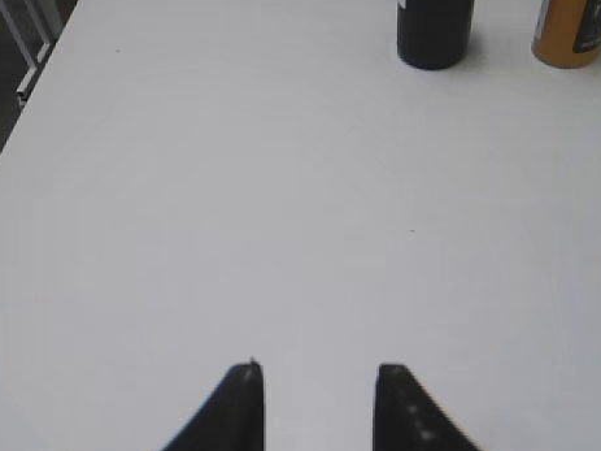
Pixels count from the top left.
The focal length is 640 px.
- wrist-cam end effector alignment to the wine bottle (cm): right 9.7 and up 6.5
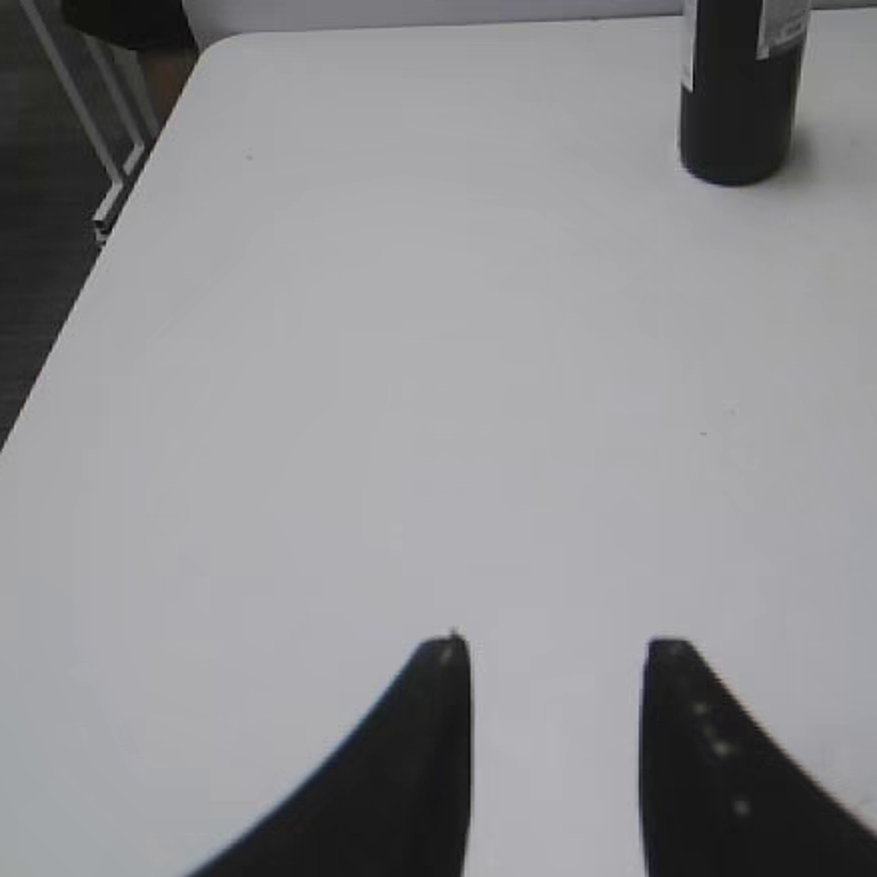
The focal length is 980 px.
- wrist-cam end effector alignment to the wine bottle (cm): right 9.9 and up 6.4
